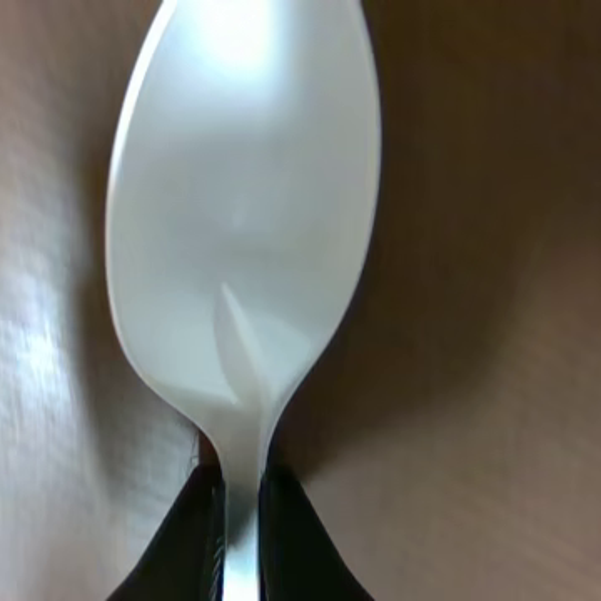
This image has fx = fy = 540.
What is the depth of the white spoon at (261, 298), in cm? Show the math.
True span: about 3.5 cm
Edge pixels: (109, 288), (345, 304)
Apparent span = sqrt((345 - 109)^2 + (304 - 288)^2) = 237 px
Distance = focal length * true span / apparent span = 540 * 3.5 / 237 = 8.0 cm
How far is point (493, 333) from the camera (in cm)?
9.1
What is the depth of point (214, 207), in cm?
7.5
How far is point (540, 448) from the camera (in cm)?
10.0
